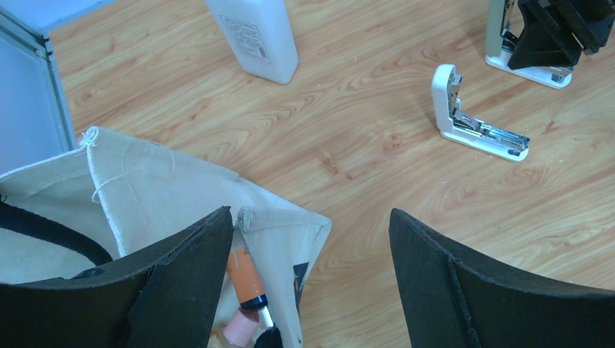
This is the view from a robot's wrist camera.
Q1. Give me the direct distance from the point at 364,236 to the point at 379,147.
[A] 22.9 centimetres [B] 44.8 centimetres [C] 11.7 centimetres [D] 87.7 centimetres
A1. C

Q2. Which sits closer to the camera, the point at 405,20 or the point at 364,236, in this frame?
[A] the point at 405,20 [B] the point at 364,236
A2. B

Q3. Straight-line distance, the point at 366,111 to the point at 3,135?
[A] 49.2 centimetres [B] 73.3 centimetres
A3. A

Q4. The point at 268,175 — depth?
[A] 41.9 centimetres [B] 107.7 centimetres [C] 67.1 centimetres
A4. A

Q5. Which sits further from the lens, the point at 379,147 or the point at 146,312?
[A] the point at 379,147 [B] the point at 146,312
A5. A

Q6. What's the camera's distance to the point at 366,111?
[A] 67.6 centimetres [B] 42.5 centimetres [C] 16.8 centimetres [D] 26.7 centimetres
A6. B

